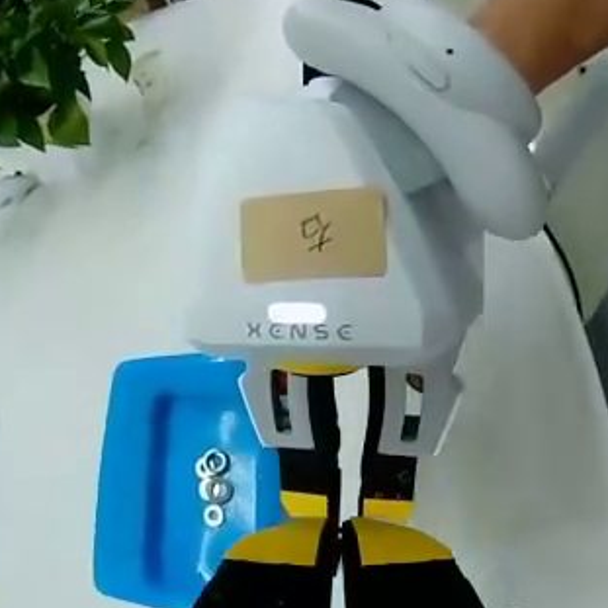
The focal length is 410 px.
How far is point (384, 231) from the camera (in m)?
0.067
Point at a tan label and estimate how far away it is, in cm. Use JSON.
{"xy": [329, 233], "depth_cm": 6.8}
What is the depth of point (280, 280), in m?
0.070
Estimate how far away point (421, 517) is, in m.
0.246
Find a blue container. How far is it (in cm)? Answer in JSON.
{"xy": [176, 407], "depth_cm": 30.5}
